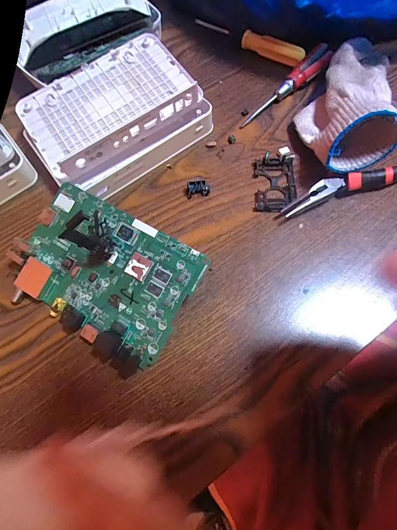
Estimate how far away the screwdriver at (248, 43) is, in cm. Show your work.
Edges: (195, 21), (302, 59)
Real size across the line of sight ≈ 14.8 cm
Apparent size = √((302 - 195)² + (59 - 21)²) = 114 px
Focal length ≈ 300 px
Distance from the camera = focal length · real size / apparent size = 300 · 14.8 / 114 = 38.9 cm
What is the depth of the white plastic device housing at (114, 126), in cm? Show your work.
Edges: (42, 163), (189, 74)
Real size across the line of sight ≈ 18.7 cm
Apparent size = √((189 - 42)² + (163 - 74)²) = 172 px
Distance from the camera = focal length · real size / apparent size = 300 · 18.7 / 172 = 32.6 cm
